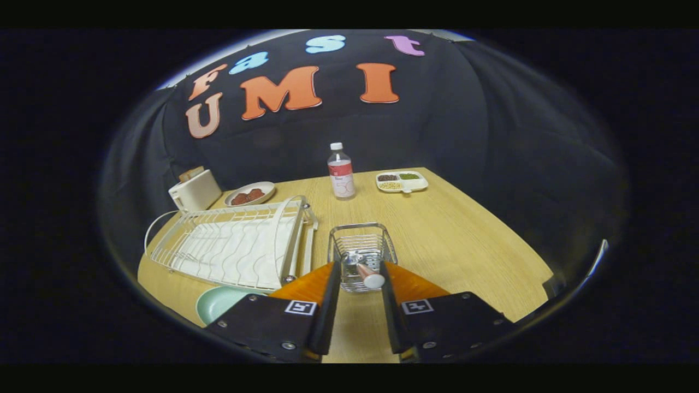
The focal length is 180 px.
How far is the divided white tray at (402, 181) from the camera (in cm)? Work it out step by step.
Real span: about 16.3 cm
Opposite edges: (375, 182), (427, 182)
Span in pixels = 427 - 375 = 52 px
Depth = focal length * real span / span in pixels = 180 * 16.3 / 52 = 56.4 cm
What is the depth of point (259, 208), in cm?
36.9
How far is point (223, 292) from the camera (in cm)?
20.2
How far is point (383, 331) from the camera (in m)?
0.171
